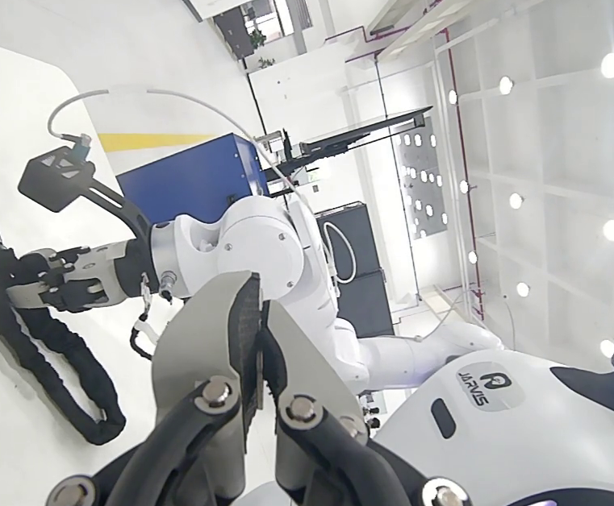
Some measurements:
range to the spot at (286,34) (m): 6.89
3D distance between the spot at (417,160) and the spot at (440,21) (m): 2.00
Euclidean the spot at (505,34)–the spot at (80,309) (m): 6.49
the spot at (505,34) depth (from camera) (m): 5.48
the spot at (440,21) range from camera (m): 6.29
the spot at (417,160) depth value (m): 6.91
